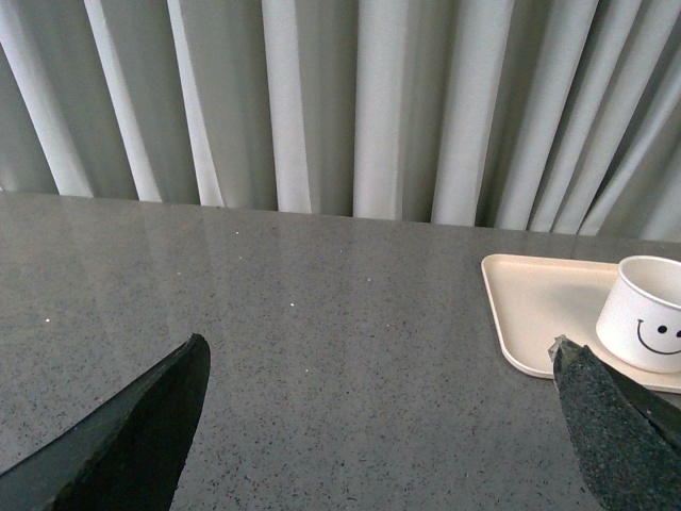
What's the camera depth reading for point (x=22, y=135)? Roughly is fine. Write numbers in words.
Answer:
Seventy-four centimetres
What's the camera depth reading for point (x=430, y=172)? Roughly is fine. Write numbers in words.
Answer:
Seventy centimetres
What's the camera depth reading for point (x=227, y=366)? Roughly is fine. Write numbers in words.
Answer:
Forty-two centimetres
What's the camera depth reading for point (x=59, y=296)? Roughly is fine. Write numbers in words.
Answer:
Fifty-two centimetres
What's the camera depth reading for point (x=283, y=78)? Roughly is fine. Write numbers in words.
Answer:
Sixty centimetres
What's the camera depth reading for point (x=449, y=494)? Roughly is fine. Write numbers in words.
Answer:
Thirty-two centimetres
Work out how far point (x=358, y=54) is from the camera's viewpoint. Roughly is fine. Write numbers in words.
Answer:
Fifty-nine centimetres
